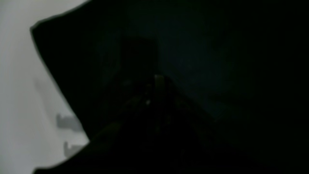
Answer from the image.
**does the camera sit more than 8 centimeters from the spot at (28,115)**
Yep

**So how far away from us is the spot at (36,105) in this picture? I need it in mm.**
160

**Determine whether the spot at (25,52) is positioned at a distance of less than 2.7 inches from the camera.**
Nope

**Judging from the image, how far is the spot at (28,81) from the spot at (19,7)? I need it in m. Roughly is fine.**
0.09

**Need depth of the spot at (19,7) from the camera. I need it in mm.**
156

